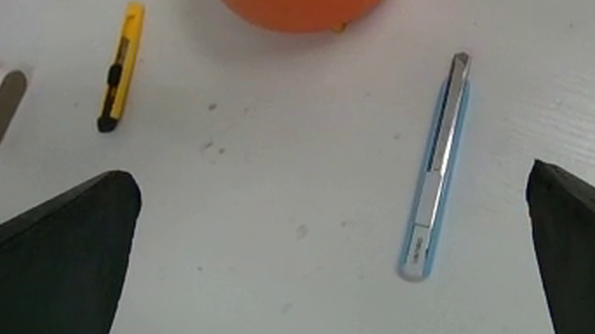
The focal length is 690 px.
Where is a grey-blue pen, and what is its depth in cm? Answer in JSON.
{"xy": [423, 237], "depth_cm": 39.7}
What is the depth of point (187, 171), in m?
0.45
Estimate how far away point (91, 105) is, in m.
0.49
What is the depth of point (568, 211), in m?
0.12
